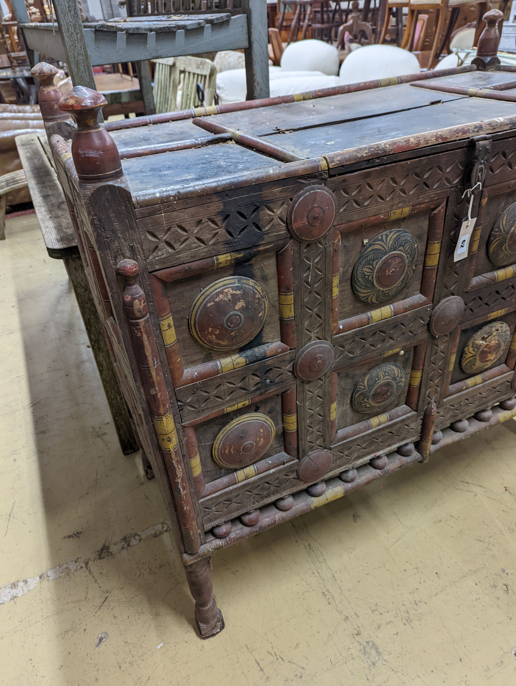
How long do you think the auction tag located at (464, 239) is?
Options: 5cm | 3cm | 7cm
7cm
Longest visible extent of the vertical carved strip located at (157, 399)?
Options: 20cm | 40cm | 10cm | 5cm
40cm
What is the length of the red mushroom finial located at (91, 136) at its widest or tallest, whichever is longer?
Options: 4cm | 18cm | 11cm | 7cm
11cm
Guess how far the wooden bench located at (74, 268) is from the lens.
Options: 67cm | 239cm | 454cm | 126cm
126cm
